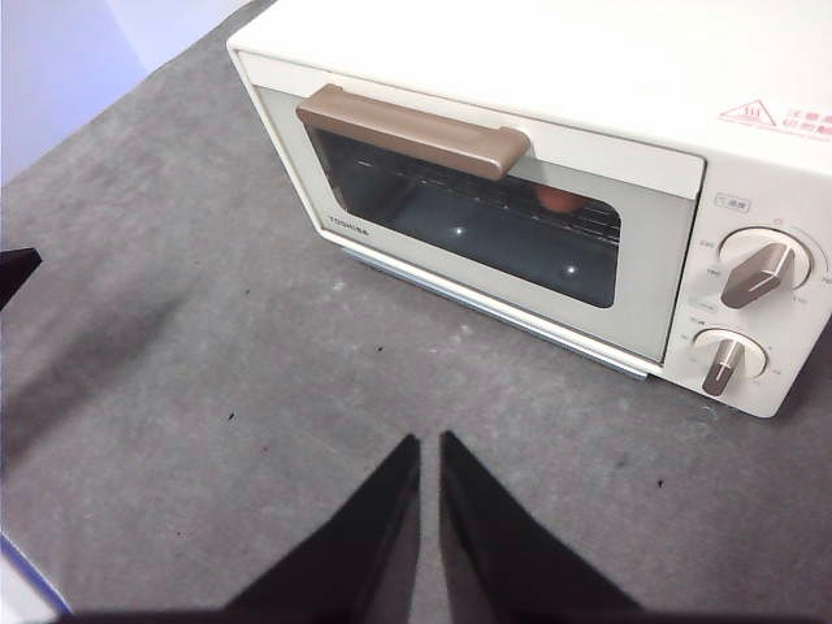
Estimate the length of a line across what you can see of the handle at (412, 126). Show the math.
Actual span: about 2.5 cm
Edges: (406, 155), (417, 110)
Span in pixels = sqrt((417 - 406)^2 + (155 - 110)^2) = 46 px
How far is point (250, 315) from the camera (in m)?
0.50
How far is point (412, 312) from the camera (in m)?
0.47
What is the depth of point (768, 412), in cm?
33.4
